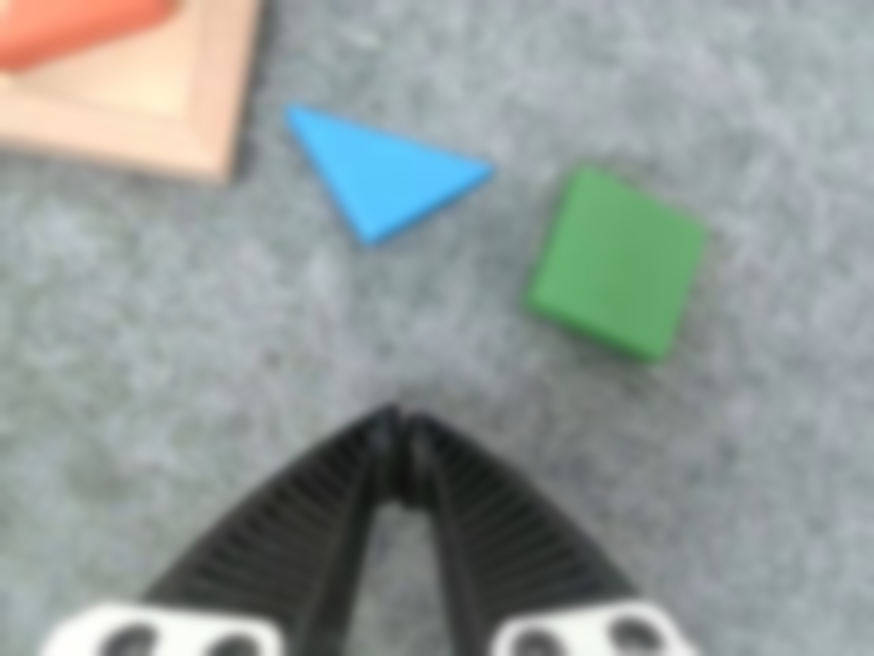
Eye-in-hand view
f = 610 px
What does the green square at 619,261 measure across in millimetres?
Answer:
About 36 mm.
